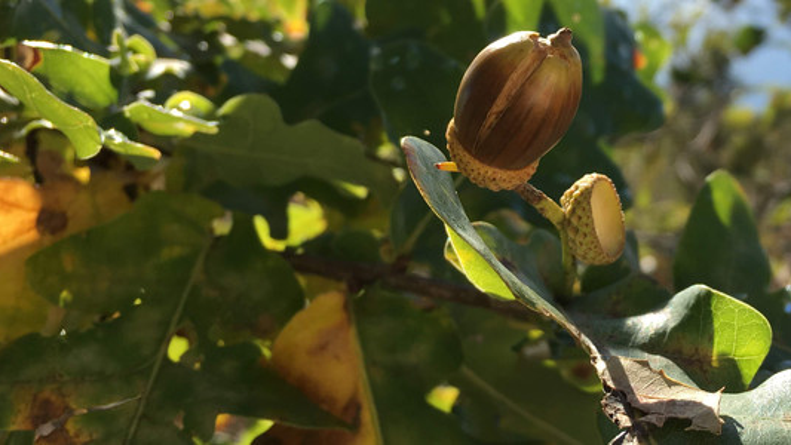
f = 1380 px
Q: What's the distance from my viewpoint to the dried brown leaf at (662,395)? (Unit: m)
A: About 0.21 m.
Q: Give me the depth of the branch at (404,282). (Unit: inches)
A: About 11 in.
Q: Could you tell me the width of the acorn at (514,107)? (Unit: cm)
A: About 2 cm.
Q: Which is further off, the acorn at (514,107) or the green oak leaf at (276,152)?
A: The green oak leaf.
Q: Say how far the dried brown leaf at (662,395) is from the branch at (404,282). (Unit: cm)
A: About 8 cm.
